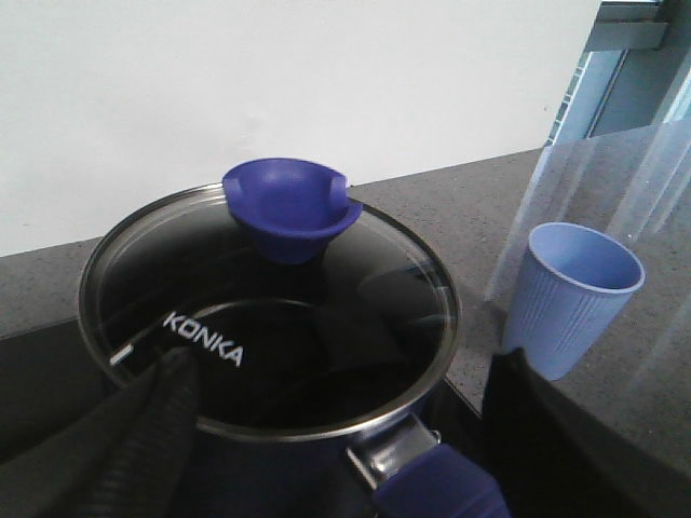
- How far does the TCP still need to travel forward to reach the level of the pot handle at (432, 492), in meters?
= 0.042
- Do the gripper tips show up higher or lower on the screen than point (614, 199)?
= lower
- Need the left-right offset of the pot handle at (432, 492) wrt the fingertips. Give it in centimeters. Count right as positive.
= 3.0
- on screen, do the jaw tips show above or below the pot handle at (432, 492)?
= above
